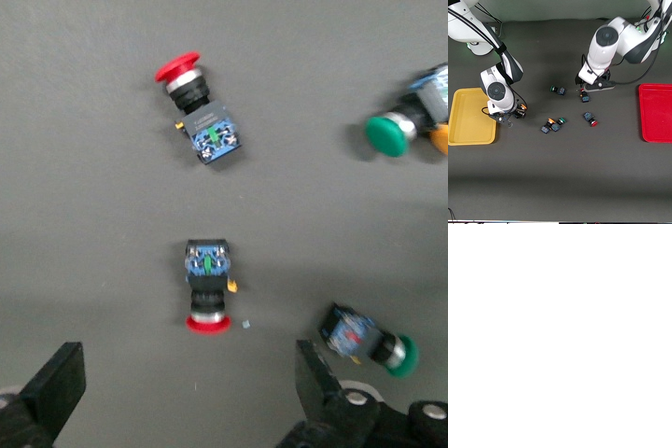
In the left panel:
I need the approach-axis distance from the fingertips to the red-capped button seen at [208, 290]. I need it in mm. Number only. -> 137
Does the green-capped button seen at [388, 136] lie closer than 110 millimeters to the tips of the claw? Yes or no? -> No
